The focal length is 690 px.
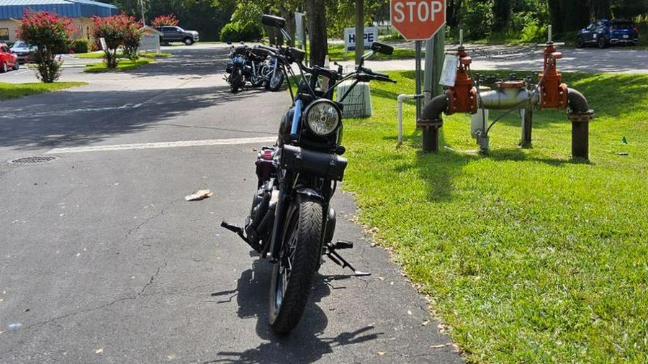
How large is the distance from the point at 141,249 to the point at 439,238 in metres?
2.41

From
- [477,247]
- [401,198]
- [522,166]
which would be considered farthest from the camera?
[522,166]

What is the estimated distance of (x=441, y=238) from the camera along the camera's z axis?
543 centimetres

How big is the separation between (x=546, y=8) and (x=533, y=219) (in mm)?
53320

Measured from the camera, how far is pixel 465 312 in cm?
408

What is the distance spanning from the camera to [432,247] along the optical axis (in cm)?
525

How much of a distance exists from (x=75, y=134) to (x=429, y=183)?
24.4 ft

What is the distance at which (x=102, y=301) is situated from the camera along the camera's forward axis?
452 centimetres

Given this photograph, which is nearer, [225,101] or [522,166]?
[522,166]

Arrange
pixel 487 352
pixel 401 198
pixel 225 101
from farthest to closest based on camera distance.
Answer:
pixel 225 101 → pixel 401 198 → pixel 487 352

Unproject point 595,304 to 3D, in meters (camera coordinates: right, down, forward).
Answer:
(1.57, 0.71, 3.98)

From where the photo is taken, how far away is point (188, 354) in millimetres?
3783

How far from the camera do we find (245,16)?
5591 cm

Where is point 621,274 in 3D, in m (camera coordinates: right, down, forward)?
(1.91, 0.59, 4.41)

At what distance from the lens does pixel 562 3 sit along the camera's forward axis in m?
45.2

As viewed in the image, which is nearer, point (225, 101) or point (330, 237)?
point (330, 237)

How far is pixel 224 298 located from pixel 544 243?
239cm

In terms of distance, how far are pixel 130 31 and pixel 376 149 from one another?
28861mm

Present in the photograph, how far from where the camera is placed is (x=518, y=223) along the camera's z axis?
566 centimetres

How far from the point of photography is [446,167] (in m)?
8.01

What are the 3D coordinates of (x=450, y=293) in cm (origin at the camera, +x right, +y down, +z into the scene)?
(81, 71, 439)

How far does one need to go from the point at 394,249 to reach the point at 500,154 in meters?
4.35

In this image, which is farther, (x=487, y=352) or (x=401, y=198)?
(x=401, y=198)
